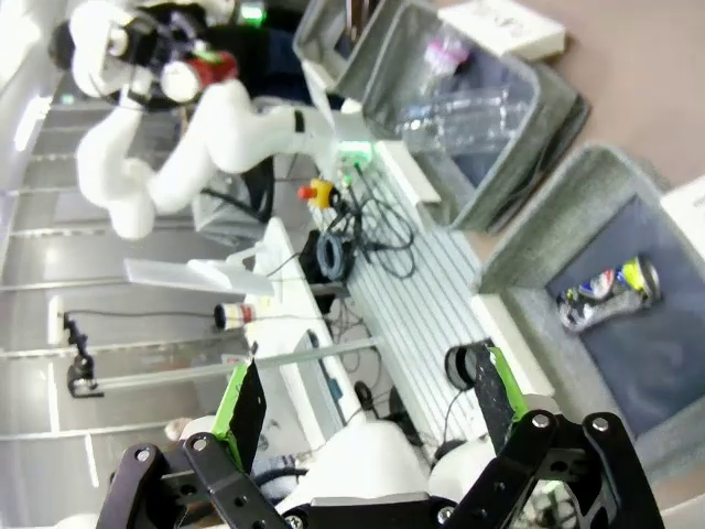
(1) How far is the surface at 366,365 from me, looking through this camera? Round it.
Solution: 101 centimetres
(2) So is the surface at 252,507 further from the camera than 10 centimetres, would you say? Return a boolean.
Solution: false
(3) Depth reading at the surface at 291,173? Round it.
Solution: 263 centimetres
